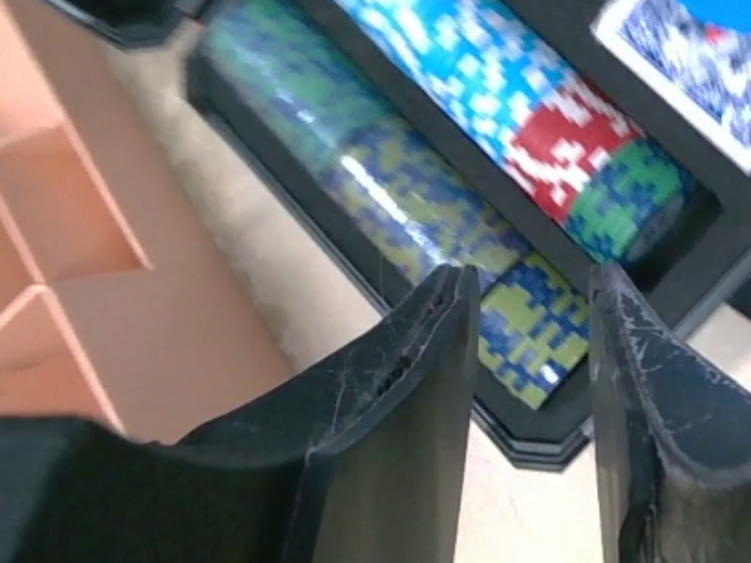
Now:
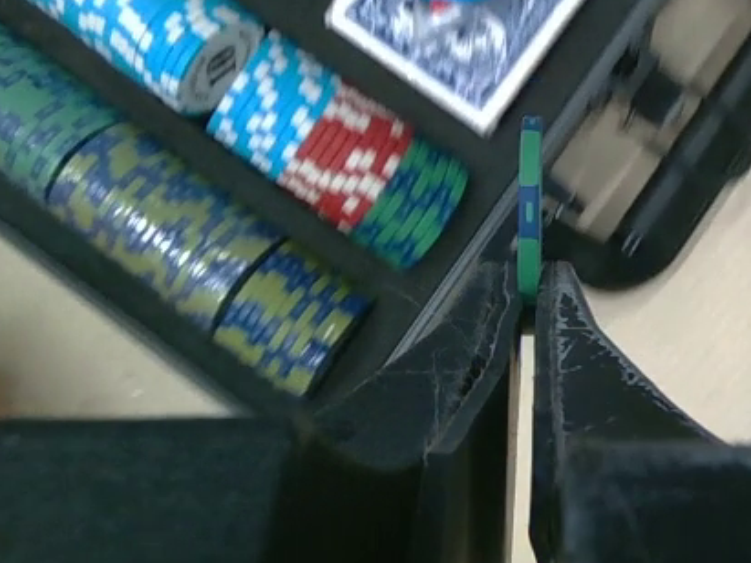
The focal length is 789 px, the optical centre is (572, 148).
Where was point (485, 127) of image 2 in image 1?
out of view
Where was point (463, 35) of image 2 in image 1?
[737, 65]
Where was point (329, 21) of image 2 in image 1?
[596, 34]
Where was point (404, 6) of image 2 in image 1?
[677, 29]
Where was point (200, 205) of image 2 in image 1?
[455, 208]
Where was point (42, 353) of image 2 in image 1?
[307, 301]
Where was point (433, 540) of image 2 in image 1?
on the gripper
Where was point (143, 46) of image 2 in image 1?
[416, 46]
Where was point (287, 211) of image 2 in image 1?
[537, 223]
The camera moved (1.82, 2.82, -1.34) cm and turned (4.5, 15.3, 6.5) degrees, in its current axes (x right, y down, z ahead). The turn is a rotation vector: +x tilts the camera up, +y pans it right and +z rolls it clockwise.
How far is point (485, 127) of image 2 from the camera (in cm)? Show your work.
Same point in image 1: out of view, so can't triangulate
Depth by eye ≈ 24.6 cm
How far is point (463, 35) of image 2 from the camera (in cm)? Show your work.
Same point in image 1: (737, 65)
Lens distortion: small
Without the rotation = (737, 65) rotated by (-4.5, -15.3, -6.5) degrees = (517, 123)
Shift in y = 123 − 35 = 88 px
Pixels from centre = 123 − 148 = -25 px
Depth = (focal length × move down − pixels from centre × move ahead) / shift = (789 × 2.82 − (-25) × (-1.34)) / 88 = (2224.98 − 33.5) / 88 = 2191.48 / 88 = 24.9 cm
